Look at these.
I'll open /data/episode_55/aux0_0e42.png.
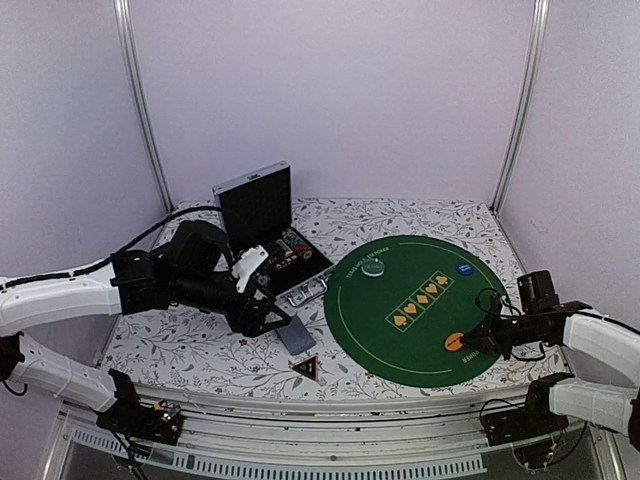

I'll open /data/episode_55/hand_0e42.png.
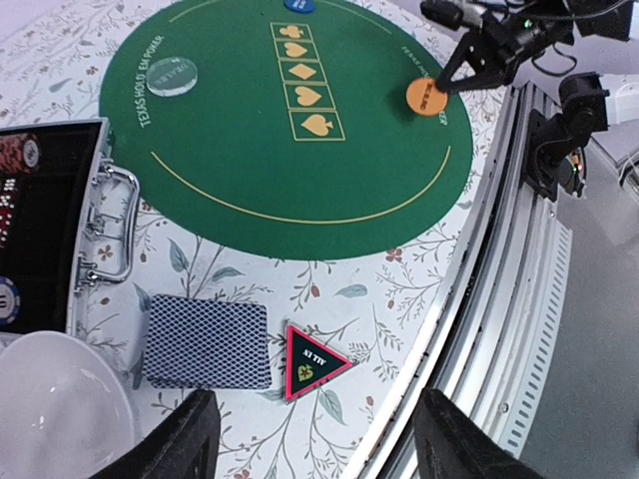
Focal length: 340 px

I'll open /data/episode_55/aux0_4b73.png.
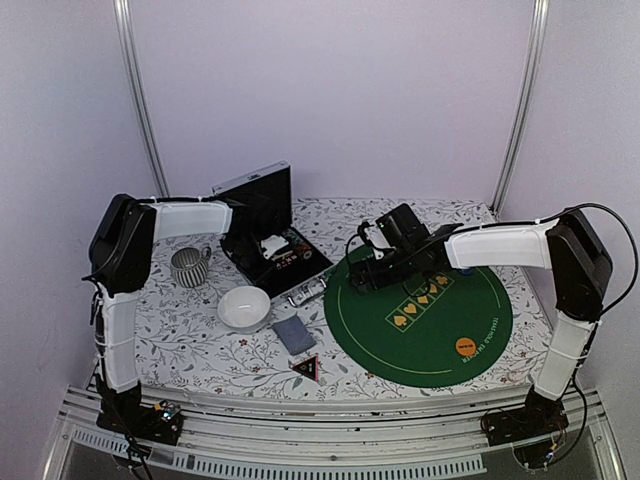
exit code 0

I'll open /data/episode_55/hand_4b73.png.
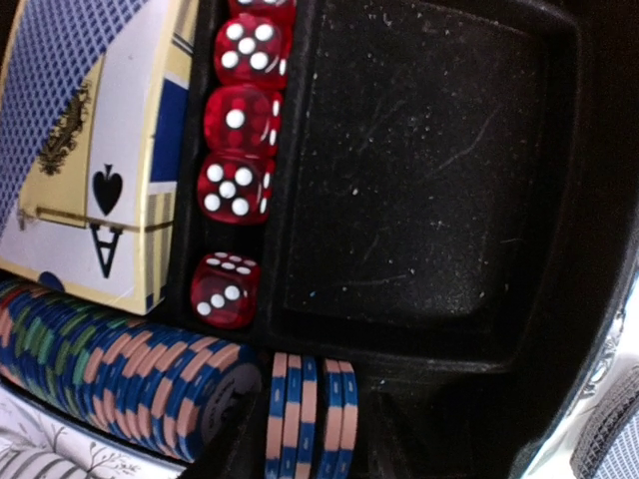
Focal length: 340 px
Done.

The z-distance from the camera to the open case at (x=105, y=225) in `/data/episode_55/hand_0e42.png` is 0.26 metres.
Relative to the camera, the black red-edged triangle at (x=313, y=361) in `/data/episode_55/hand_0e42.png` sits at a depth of 0.26 metres.
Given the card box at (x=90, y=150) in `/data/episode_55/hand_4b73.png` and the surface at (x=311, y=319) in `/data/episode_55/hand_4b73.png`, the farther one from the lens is the surface at (x=311, y=319) in `/data/episode_55/hand_4b73.png`.
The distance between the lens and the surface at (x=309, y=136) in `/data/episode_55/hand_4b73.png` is 0.08 metres.
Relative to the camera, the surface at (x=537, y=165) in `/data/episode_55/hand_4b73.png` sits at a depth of 0.08 metres.
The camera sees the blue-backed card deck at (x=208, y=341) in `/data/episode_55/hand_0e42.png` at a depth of 0.23 metres.
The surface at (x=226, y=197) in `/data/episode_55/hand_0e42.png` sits 0.30 metres from the camera.
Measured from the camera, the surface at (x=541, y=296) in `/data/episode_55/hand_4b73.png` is 0.08 metres away.
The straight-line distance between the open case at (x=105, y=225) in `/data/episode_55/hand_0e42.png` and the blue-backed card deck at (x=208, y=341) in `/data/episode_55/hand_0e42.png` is 0.14 metres.
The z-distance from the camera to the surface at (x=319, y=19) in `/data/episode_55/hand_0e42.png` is 0.45 metres.
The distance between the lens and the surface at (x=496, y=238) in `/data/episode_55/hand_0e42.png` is 0.36 metres.
